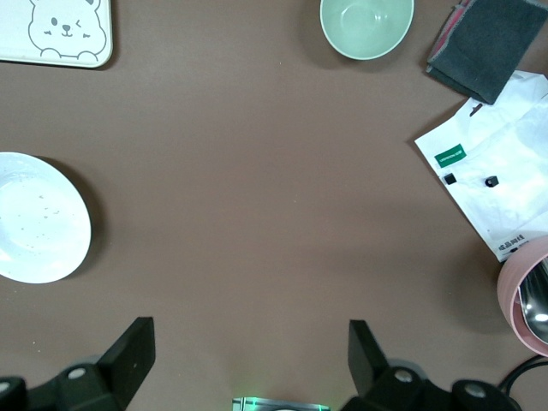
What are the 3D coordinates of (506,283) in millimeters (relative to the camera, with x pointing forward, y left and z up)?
(512, -359, -120)

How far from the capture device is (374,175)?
53.3 cm

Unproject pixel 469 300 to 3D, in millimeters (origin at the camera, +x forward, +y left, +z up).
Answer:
(585, -344, -166)

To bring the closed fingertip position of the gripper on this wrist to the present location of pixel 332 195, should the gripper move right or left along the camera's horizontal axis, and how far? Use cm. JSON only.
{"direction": "right", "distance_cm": 10.3}

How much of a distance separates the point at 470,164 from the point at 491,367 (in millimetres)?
398

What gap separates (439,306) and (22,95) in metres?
0.783

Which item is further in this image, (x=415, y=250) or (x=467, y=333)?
(x=467, y=333)

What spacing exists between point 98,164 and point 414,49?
20.70 inches

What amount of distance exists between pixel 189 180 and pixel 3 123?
0.312m

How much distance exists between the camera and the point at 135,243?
22.76 inches

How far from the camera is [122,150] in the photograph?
536 mm

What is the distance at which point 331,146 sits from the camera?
523 mm

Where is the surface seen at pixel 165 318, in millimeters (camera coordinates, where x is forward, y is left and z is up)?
(615, 206, -209)

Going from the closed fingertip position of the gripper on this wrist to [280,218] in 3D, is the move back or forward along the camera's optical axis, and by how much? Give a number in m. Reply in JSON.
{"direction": "forward", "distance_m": 0.393}

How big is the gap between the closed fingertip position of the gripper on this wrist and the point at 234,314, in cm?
47.0

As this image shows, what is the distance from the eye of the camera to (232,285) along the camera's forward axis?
0.593 metres

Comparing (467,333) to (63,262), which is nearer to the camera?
(63,262)

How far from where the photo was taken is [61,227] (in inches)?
22.34

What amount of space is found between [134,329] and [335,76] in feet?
1.514

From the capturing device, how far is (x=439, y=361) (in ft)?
2.037

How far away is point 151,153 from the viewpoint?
0.536m

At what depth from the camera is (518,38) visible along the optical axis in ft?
1.503

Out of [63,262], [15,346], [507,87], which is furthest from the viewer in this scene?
[15,346]

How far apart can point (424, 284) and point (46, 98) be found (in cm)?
69.8

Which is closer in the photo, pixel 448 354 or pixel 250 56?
pixel 250 56

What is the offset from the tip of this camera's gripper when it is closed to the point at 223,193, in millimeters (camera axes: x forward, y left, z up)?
(386, 76, 81)

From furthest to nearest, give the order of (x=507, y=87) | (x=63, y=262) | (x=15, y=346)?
(x=15, y=346) → (x=63, y=262) → (x=507, y=87)
